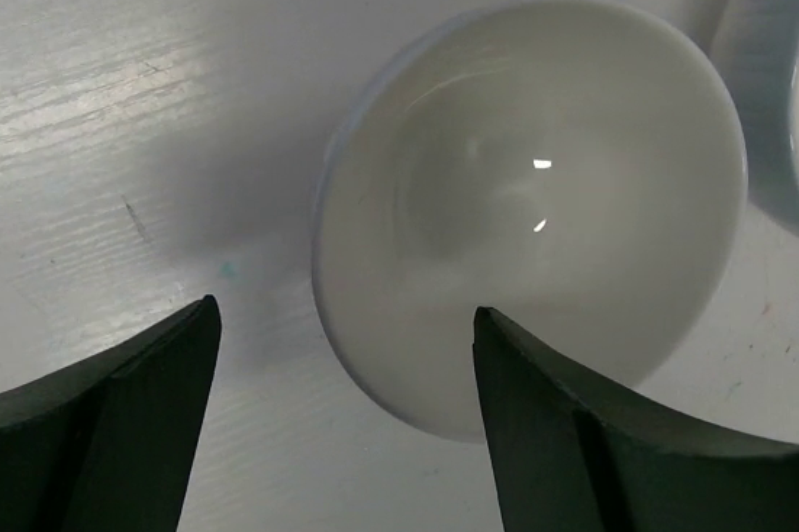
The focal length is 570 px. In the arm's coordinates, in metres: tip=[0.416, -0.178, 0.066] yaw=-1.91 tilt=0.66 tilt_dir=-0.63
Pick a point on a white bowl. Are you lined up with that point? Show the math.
White bowl: at (538, 165)
Going straight down, the gripper lands at: (345, 316)
Error right in the image ~ 0.075 m
Error up in the image ~ 0.034 m
Image right, in the arm's axes = (cos(yaw), sin(yaw)) = (cos(-1.91), sin(-1.91)) = (-0.333, -0.943)
Image up, in the arm's axes = (-sin(yaw), cos(yaw)) = (0.943, -0.333)
Move = error right * image right + error up * image up = 0.075 * (-0.333, -0.943) + 0.034 * (0.943, -0.333) = (0.007, -0.082) m
New position = tip + move = (0.416, -0.178) + (0.007, -0.082) = (0.423, -0.260) m
Distance to move = sqrt(0.007**2 + (-0.082)**2) = 0.082 m
Lined up (within 0.02 m)? 0.082 >= 0.02, so no
